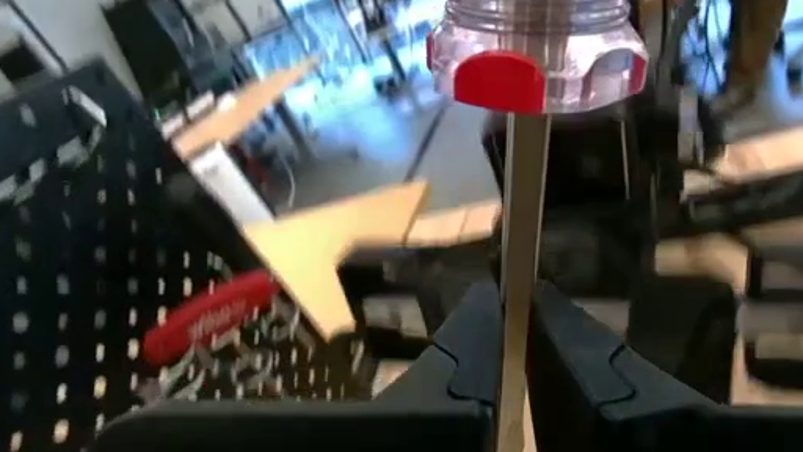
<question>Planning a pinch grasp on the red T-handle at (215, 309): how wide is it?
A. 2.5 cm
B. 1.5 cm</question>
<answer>A</answer>
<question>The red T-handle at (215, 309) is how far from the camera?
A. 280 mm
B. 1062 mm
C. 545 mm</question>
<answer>A</answer>
